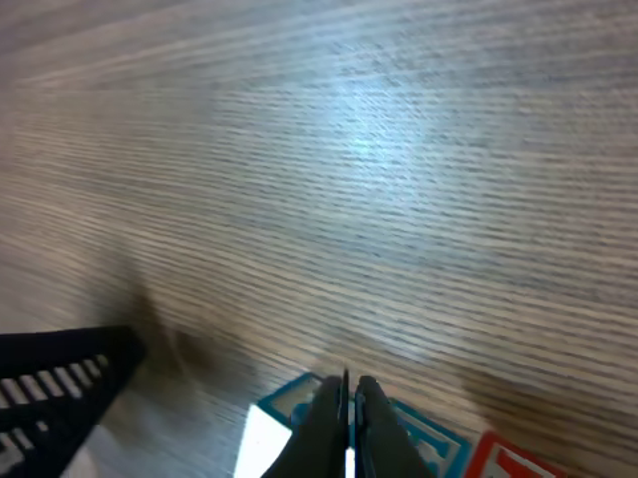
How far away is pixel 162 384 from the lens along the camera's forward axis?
20.4 centimetres

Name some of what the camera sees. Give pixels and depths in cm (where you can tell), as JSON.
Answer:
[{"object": "red-framed cube", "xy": [503, 460]}, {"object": "green-framed cube", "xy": [424, 434], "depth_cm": 12.4}]

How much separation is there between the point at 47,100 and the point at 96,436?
0.183 metres

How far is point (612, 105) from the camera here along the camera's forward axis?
0.095 metres

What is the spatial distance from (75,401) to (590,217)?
17.1 centimetres

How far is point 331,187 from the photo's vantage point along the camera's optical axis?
14.1cm

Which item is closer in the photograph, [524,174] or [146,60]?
[524,174]

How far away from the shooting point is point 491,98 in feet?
0.362

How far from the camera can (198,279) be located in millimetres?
182

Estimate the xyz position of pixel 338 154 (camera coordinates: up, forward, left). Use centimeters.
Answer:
(2.7, 13.9, -0.6)

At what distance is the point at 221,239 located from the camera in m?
0.173

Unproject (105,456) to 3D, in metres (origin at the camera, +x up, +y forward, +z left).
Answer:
(-0.118, 0.241, 0.115)

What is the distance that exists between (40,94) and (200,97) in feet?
0.412

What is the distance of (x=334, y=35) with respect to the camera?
135 mm

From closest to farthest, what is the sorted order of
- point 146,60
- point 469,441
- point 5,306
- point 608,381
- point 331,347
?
point 608,381 → point 469,441 → point 331,347 → point 146,60 → point 5,306

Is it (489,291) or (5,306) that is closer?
(489,291)

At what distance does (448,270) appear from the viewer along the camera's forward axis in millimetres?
122

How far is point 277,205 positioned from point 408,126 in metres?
0.055
